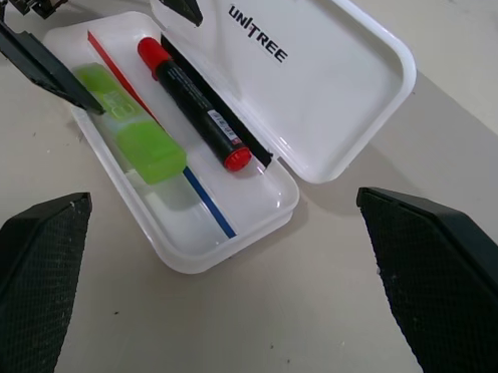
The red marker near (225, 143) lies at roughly 23.1 cm from the camera.
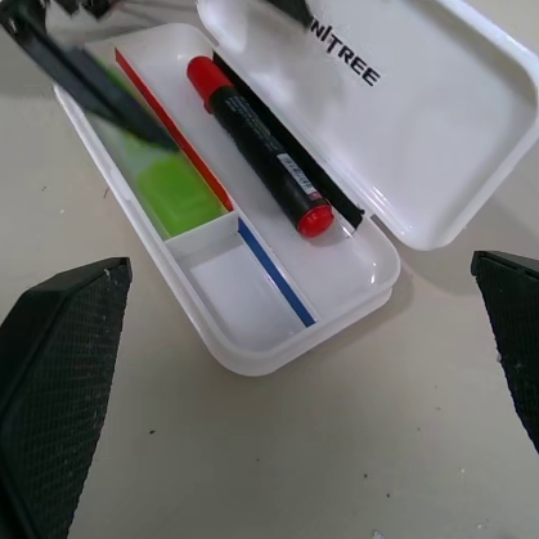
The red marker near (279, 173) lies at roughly 22.7 cm from the camera.
